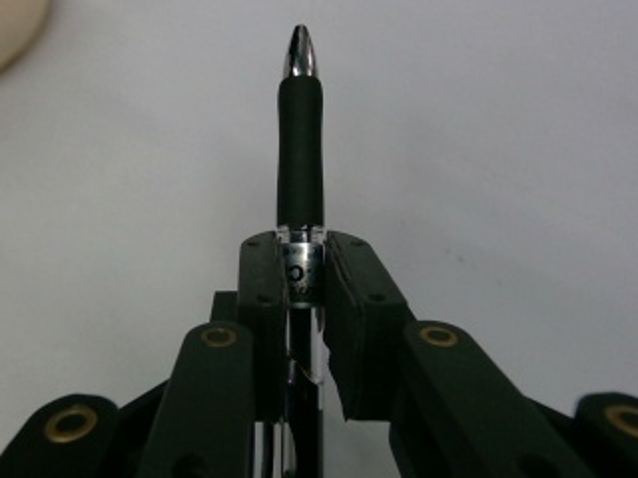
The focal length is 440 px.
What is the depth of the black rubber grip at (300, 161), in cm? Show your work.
True size ≈ 3.5 cm
Endpoints: (300, 76), (300, 226)
Apparent size = 226 - 76 = 150 px
Depth = focal length · true size / apparent size = 440 · 3.5 / 150 = 10.3 cm
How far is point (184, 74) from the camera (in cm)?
18.9
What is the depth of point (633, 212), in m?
0.152
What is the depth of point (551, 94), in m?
0.171
